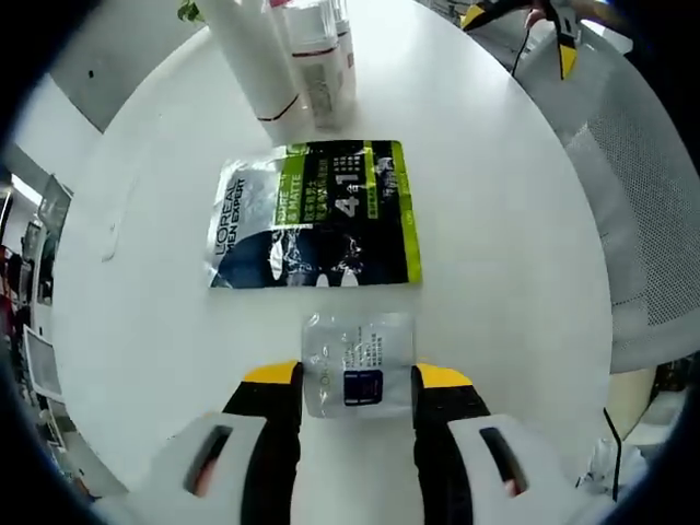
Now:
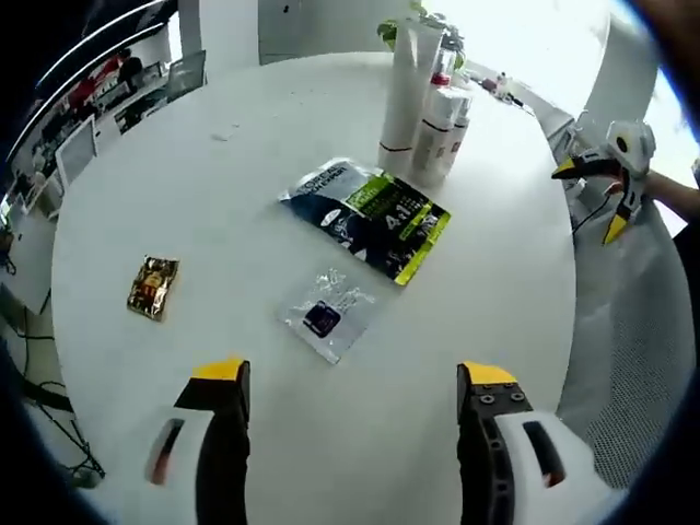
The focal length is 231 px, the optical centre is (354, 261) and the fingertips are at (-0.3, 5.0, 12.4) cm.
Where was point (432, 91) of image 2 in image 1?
[281, 14]
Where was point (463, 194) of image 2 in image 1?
[387, 103]
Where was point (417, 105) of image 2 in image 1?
[270, 44]
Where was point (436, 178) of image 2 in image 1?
[347, 108]
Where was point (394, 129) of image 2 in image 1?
[263, 90]
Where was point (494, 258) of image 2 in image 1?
[475, 158]
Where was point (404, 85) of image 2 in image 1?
[240, 33]
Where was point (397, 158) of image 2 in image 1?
[290, 118]
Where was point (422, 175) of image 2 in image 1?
[333, 117]
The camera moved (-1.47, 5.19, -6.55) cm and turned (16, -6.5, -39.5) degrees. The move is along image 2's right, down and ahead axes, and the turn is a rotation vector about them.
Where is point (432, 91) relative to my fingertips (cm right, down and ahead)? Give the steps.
Same point in image 1: (281, 14)
Lens distortion: too large to triangulate
Depth: about 18.0 cm
Right of the camera: about 8.0 cm
Down from the camera: about -17.5 cm
Offset = (right, down, depth) - fingertips = (8.0, -17.5, 18.0) - (-0.3, 5.0, 12.4) = (8.3, -22.5, 5.6) cm
Would closing now pinch that exact spot? no
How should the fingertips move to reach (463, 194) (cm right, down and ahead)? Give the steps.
Same point in image 1: (387, 103)
Lens distortion: too large to triangulate
Depth: about 26.7 cm
Right of the camera: about 14.1 cm
Down from the camera: about -8.8 cm
Offset = (right, down, depth) - fingertips = (14.1, -8.8, 26.7) - (-0.3, 5.0, 12.4) = (14.4, -13.8, 14.3) cm
Would closing now pinch that exact spot? no
